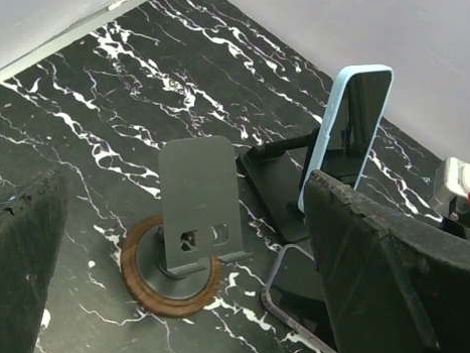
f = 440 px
1. If the light-blue phone @ <360, 91> were pushed sideways toward the image's middle, would it go left or right?
Left.
2. With the camera held level facing north, which way from centre lies the light-blue phone @ <360, 91>, west or east?
East.
